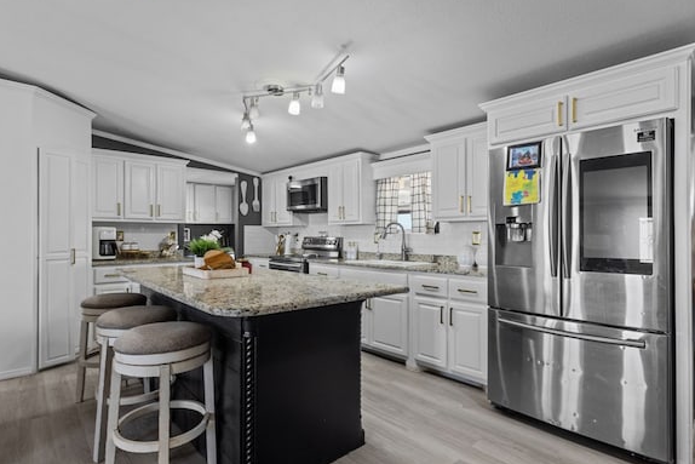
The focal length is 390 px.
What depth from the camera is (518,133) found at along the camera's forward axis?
265cm

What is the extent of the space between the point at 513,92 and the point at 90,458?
140 inches

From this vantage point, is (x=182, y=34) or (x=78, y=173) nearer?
(x=182, y=34)

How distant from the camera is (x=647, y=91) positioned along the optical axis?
2.15 metres

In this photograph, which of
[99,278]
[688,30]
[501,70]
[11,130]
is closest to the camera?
[688,30]

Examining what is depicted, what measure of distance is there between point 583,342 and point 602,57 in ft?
5.58

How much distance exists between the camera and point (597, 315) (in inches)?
89.4

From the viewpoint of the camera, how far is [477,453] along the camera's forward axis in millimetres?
2218

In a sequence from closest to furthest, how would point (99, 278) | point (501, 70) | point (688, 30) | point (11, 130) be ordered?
point (688, 30) → point (501, 70) → point (11, 130) → point (99, 278)

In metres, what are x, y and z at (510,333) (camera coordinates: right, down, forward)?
(1.08, 0.67, 2.63)

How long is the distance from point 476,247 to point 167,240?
409 centimetres

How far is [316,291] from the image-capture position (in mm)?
1948

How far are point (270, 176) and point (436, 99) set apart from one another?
356 cm

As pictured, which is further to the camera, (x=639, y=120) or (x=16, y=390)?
(x=16, y=390)

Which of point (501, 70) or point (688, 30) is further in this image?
point (501, 70)

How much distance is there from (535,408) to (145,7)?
11.0ft

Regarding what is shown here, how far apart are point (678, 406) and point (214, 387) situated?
7.90 feet

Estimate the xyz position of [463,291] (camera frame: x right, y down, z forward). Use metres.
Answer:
(0.92, 0.47, 3.16)

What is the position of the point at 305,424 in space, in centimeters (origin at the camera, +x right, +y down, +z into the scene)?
(-21, 97, 198)

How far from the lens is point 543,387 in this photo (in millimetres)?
2473

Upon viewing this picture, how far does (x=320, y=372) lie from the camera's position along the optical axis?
2.04m

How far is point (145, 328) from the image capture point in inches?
71.3

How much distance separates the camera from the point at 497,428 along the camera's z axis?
8.23ft
